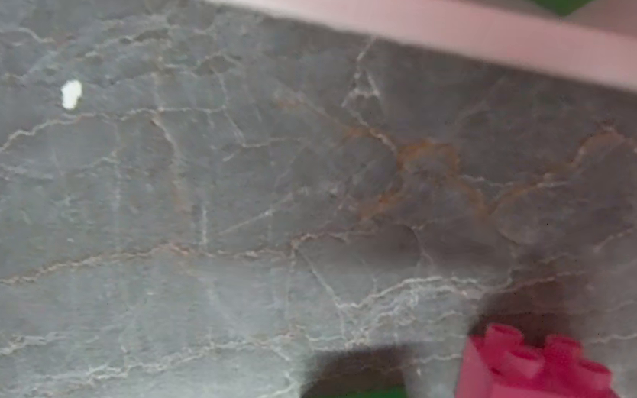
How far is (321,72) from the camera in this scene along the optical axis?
13.9 centimetres

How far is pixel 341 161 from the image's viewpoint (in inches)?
5.53

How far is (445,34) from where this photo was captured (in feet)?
0.23

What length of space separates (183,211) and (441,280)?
2.91 inches

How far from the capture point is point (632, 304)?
0.14 meters

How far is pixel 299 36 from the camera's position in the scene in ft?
0.46

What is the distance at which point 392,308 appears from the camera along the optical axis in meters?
0.14

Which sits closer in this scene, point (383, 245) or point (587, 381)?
point (587, 381)

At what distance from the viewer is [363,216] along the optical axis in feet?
0.46

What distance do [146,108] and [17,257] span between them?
0.06 meters

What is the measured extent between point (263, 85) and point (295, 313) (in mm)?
59

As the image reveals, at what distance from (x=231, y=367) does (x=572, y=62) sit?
11.7 cm

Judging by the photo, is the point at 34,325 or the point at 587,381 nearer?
the point at 587,381

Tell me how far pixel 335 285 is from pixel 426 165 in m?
0.04

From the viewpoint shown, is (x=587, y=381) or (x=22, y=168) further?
(x=22, y=168)

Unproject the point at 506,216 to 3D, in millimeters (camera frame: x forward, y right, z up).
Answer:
(138, 51, -5)

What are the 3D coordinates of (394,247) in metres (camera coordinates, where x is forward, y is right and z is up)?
(0.141, 0.021, -0.013)

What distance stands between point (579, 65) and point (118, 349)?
0.450 feet

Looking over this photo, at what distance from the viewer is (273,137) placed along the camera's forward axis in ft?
0.46

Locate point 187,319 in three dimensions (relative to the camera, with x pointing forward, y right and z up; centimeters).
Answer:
(14.8, -3.8, -3.3)

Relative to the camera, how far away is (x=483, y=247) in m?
0.14
